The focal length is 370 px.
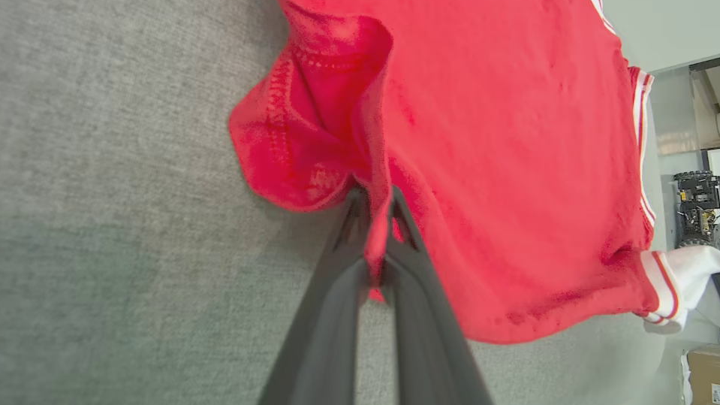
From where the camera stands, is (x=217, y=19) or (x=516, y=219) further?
(x=516, y=219)

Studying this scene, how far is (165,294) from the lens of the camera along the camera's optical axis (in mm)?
104

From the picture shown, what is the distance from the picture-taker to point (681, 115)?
2.771 m

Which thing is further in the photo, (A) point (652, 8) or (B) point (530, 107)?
(A) point (652, 8)

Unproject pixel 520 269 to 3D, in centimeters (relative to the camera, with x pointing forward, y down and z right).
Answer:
(21.9, 3.9, 9.5)

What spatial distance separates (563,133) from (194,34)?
10.07 inches

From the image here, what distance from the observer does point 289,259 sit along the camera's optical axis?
0.413 ft

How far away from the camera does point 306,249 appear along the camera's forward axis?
13.0 centimetres

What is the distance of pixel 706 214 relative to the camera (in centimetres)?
208.0

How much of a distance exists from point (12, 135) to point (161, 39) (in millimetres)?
43

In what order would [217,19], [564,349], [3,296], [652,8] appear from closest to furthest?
[3,296] < [217,19] < [564,349] < [652,8]

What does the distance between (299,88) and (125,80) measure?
0.048m

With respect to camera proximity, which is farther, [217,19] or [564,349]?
[564,349]

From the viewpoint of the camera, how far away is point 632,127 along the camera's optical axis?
36.3 cm

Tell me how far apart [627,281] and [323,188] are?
0.264 metres

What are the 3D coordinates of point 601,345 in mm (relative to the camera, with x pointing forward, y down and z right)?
(320, 124, 210)

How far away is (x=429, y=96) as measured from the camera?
171 mm

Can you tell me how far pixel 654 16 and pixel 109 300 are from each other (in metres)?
1.107

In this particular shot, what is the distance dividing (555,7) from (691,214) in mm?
2627

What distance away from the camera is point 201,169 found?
0.108m

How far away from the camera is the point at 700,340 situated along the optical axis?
227.1 centimetres

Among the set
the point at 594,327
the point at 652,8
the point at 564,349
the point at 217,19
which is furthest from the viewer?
the point at 652,8

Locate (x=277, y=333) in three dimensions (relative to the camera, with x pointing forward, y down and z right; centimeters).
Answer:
(12.5, 4.3, -2.7)
